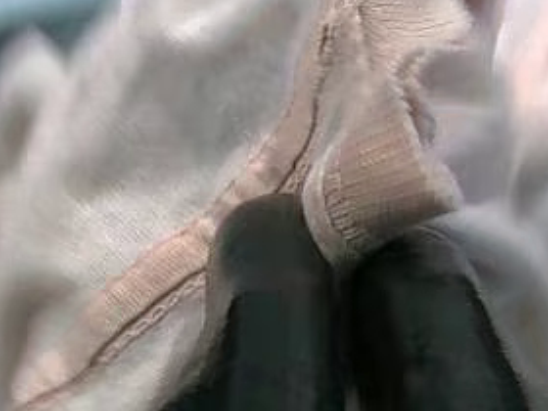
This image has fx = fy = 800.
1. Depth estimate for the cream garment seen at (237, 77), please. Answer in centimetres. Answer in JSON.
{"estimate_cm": 13.1}
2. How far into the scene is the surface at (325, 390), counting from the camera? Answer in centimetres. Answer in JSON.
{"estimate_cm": 6.4}
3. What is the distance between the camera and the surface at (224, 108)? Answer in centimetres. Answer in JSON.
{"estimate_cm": 13.2}
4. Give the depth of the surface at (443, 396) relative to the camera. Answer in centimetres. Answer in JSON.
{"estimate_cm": 6.3}
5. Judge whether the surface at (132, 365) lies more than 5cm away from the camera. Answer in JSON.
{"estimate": true}
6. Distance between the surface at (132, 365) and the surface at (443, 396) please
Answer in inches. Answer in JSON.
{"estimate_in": 2.3}
